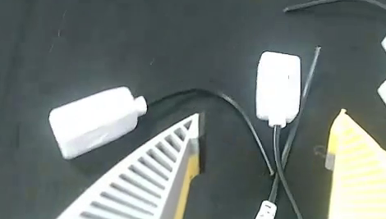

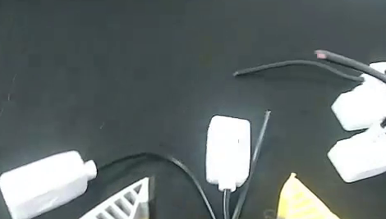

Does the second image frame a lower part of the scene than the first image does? no
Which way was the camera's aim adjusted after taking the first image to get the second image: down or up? up
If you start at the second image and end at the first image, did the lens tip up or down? down
